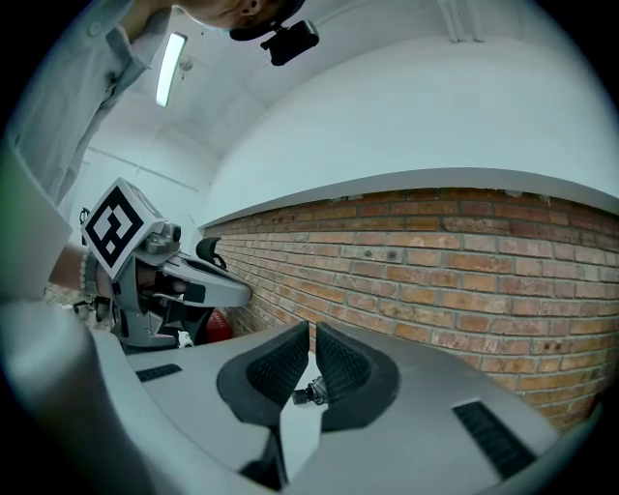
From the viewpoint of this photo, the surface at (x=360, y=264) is 21.3in away.
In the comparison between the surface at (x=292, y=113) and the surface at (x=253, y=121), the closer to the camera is the surface at (x=292, y=113).
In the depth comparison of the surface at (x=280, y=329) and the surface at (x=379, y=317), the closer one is the surface at (x=280, y=329).
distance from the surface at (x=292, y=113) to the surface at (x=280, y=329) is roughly 61.5in
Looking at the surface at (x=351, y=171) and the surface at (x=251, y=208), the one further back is the surface at (x=251, y=208).
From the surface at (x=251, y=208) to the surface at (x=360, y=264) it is 32.9in.
